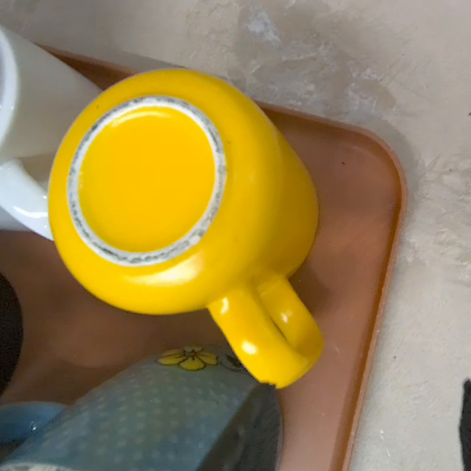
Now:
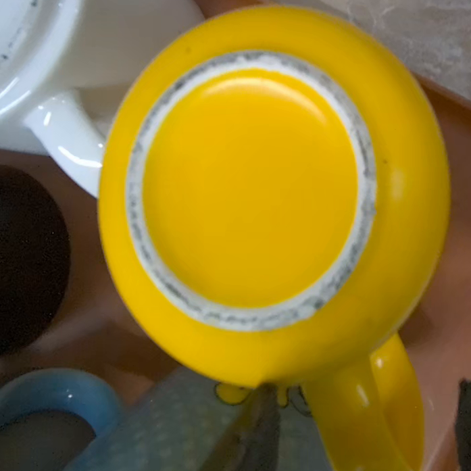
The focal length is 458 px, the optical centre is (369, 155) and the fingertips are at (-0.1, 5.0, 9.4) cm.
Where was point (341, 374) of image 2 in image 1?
[232, 289]
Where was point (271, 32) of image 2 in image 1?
[149, 85]
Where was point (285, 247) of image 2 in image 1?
[177, 204]
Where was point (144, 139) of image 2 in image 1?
[75, 165]
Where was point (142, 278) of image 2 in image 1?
[85, 250]
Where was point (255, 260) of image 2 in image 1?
[159, 217]
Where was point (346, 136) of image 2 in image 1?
[203, 132]
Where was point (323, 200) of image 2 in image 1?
[193, 172]
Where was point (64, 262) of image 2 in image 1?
[18, 326]
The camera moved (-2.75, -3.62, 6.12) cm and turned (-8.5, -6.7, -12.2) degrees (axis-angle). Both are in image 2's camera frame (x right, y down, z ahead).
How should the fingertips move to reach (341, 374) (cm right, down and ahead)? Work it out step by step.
In image 1: (232, 289)
Lens distortion: small
Corrected for the turn = (232, 289) rotated by (8.5, 6.7, 12.2) degrees = (275, 191)
Parallax in y = 191 - 374 = -183 px
Pixels from centre = 191 - 155 = 36 px
Depth = (focal length · move down - pixels from centre · move ahead) / parallax = (458 · (-3.62) - 36 · 6.12) / (-183) = (-1657.96 - 220.32) / (-183) = -1878.28 / (-183) = 10.3 cm
Right of the camera ≈ -0.6 cm
Down from the camera ≈ 4.6 cm
Offset = (right, down, depth) - fingertips = (-0.6, 4.6, 10.3) - (-0.1, 5.0, 9.4) = (-0.5, -0.4, 0.9) cm
If I closed now, would that point be between the fingertips? maybe
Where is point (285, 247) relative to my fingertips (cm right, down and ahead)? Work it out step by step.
In image 1: (177, 204)
Lens distortion: small
Corrected for the turn = (177, 204) rotated by (8.5, 6.7, 12.2) degrees = (238, 101)
Parallax in y = 101 - 247 = -146 px
Pixels from centre = 101 - 155 = -54 px
Depth = (focal length · move down - pixels from centre · move ahead) / parallax = (458 · (-3.62) - (-54) · 6.12) / (-146) = (-1657.96 - (-330.48)) / (-146) = -1327.48 / (-146) = 9.1 cm
Right of the camera = (x - centre x) · depth / focal length = (285 - 369) · 9.1 / 458 = -1.7 cm
Down from the camera = (y - centre y) · depth / focal length = (247 - 155) · 9.1 / 458 = 1.8 cm
Offset = (right, down, depth) - fingertips = (-1.7, 1.8, 9.1) - (-0.1, 5.0, 9.4) = (-1.6, -3.2, -0.3) cm
If I closed now, would that point be between the fingertips? no
